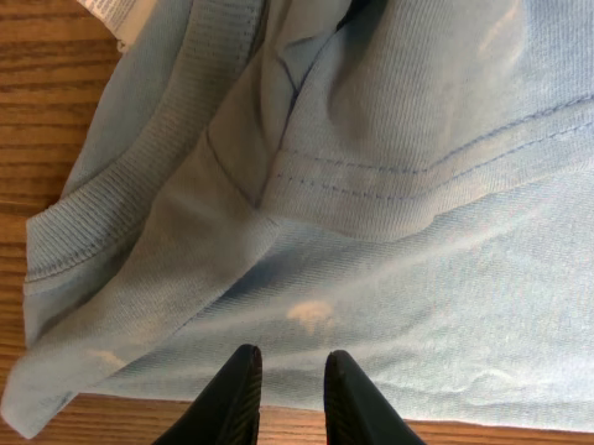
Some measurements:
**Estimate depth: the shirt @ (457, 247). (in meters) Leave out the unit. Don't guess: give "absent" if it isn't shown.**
0.127

